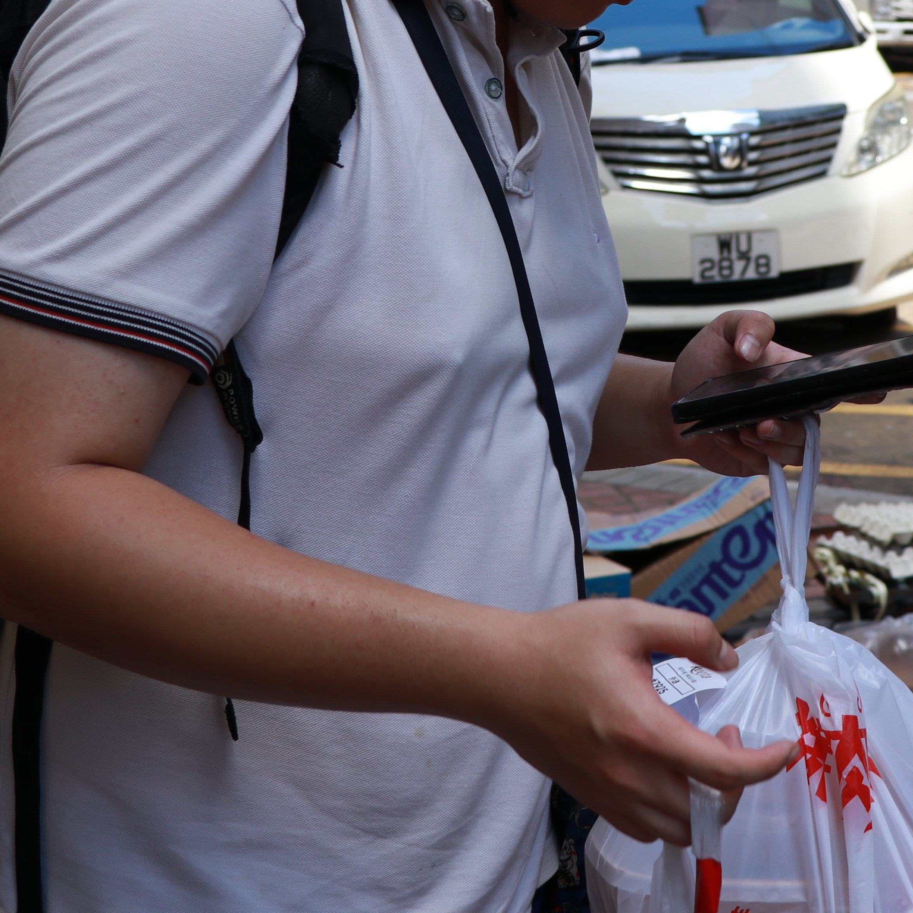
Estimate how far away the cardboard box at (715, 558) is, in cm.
391.0
